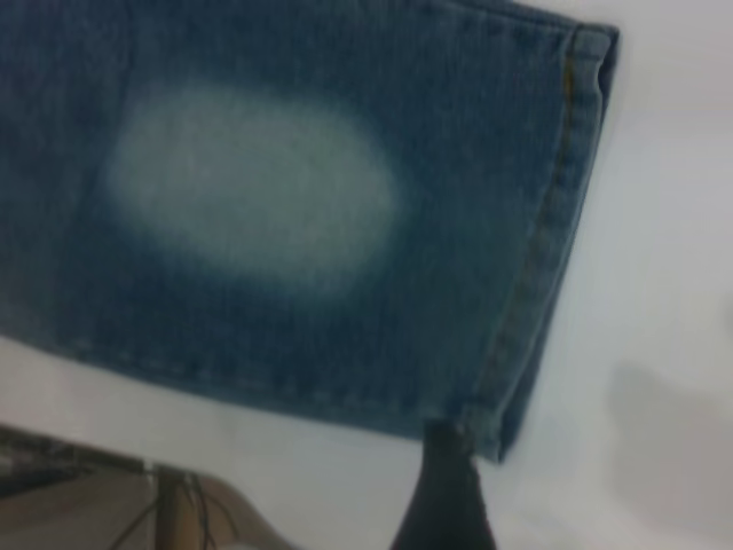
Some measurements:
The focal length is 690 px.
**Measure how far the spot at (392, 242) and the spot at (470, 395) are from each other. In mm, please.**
It's about 80 mm.

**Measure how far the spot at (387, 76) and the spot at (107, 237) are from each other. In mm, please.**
It's about 180 mm.

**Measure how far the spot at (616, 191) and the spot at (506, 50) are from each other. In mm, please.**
It's about 80 mm.

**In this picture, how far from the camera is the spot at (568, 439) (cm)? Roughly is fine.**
About 30 cm.

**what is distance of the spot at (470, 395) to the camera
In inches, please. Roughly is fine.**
12 in, roughly.

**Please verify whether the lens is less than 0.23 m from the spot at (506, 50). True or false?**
false

